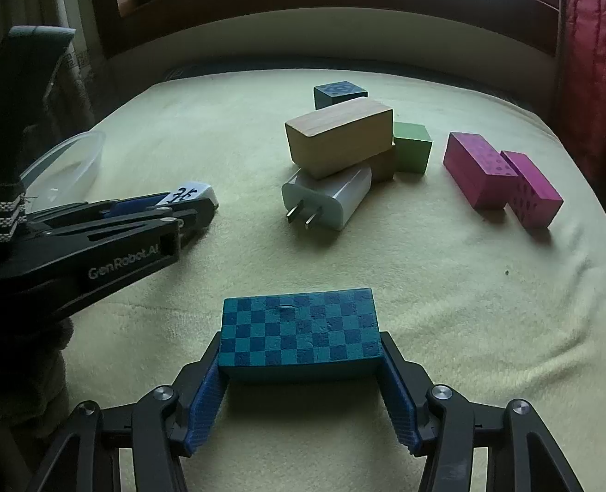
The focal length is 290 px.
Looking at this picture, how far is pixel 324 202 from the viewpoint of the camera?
6.47 inches

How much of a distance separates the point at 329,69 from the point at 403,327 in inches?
16.69

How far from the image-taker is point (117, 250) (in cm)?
9.5

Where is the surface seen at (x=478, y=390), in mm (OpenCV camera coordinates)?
(85, 68, 106)

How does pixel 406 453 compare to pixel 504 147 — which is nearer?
pixel 406 453

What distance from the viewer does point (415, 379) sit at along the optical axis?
80mm

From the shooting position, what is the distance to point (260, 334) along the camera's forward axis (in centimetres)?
10.2

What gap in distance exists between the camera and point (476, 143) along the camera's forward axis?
0.624ft

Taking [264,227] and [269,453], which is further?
[264,227]

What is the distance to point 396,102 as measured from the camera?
1.028 ft

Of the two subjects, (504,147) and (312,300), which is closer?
(312,300)

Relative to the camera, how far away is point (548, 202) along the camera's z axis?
0.151 m

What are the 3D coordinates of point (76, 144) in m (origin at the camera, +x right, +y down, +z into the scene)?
(-0.314, -0.148, 0.289)

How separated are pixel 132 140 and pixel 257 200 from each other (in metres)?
0.226

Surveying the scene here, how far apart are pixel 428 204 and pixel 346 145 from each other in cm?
7.5

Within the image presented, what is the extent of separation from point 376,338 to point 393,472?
63 mm

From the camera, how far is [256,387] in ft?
0.393
